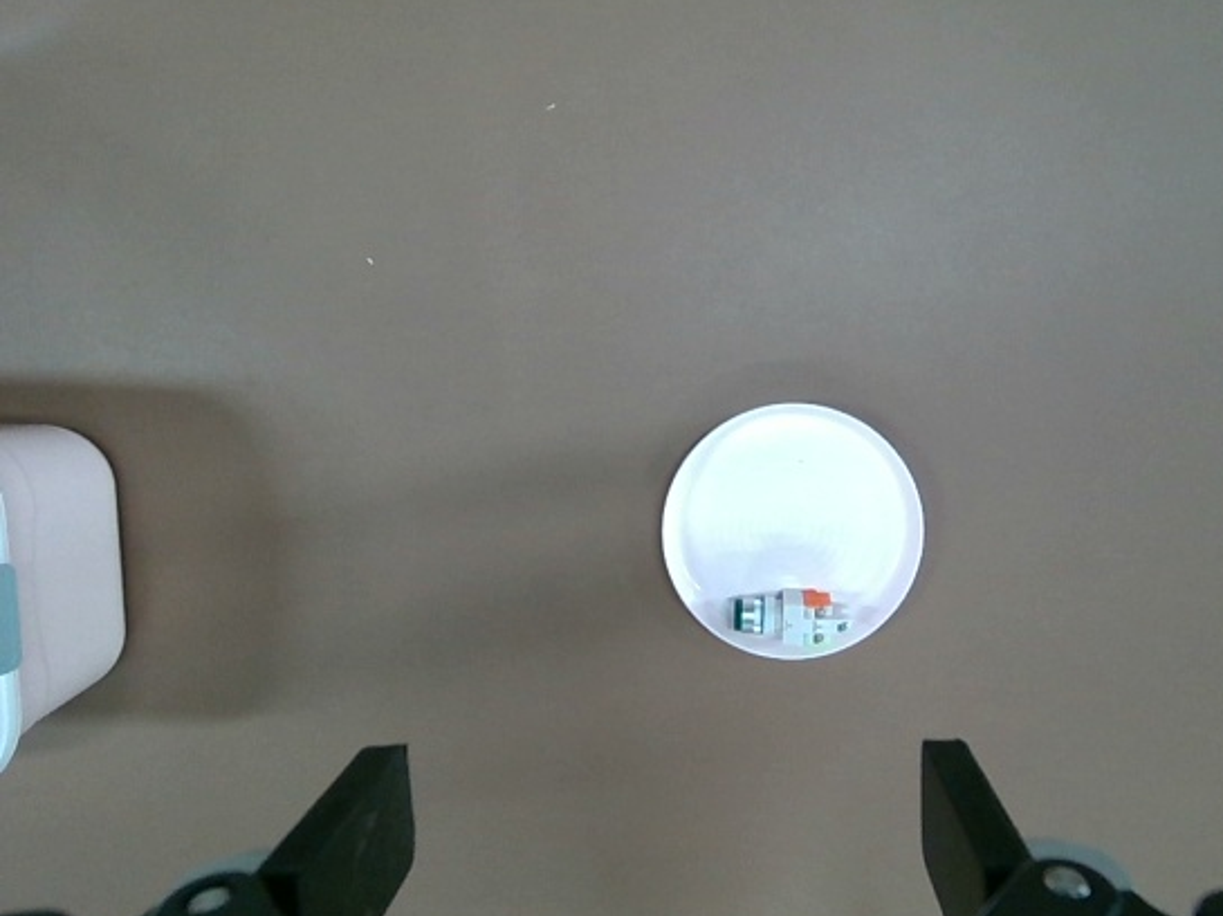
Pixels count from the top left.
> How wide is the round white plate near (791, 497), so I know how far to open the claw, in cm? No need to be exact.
Around 19 centimetres, I'd say.
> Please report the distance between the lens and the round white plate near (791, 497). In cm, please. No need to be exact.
62 centimetres, roughly.
